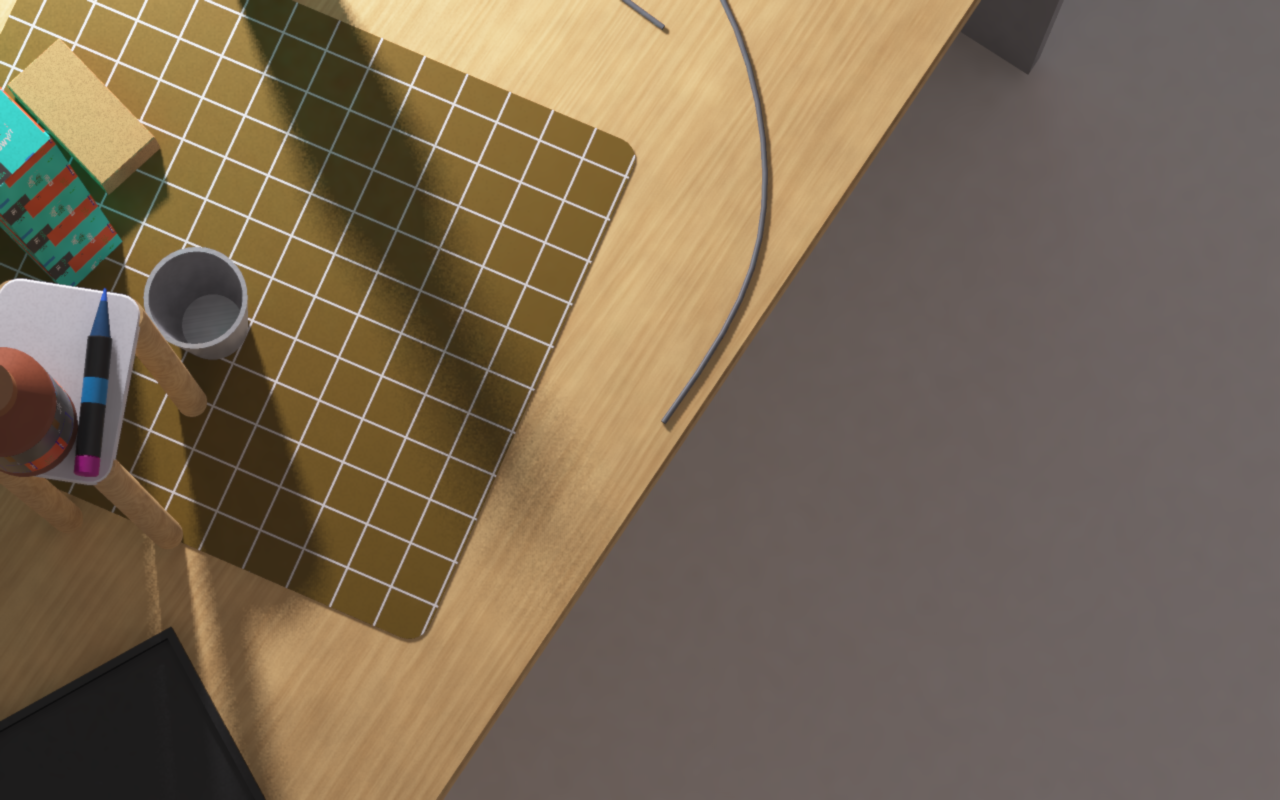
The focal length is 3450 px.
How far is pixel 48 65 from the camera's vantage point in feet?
7.581

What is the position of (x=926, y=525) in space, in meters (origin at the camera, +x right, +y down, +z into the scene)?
(0.261, 0.114, 3.144)

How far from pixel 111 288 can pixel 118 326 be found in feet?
1.035

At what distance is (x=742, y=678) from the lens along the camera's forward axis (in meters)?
3.121

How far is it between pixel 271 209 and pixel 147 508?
0.918 feet

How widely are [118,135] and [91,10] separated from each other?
0.103 m

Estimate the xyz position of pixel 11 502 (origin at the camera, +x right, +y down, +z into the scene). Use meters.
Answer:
(-0.418, 0.068, 2.292)

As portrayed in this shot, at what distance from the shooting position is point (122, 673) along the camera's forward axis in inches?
89.33

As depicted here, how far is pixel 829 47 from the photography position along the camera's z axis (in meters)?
2.345

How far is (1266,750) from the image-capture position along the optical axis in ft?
10.200

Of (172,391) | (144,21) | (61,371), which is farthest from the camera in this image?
(144,21)

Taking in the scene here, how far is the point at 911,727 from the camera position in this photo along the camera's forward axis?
3.113 m

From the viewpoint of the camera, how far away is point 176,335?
227.3cm

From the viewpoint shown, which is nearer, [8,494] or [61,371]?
[61,371]

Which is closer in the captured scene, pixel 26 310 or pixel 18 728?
pixel 26 310

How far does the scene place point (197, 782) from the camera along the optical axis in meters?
2.257

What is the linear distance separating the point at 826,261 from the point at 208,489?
3.357 feet
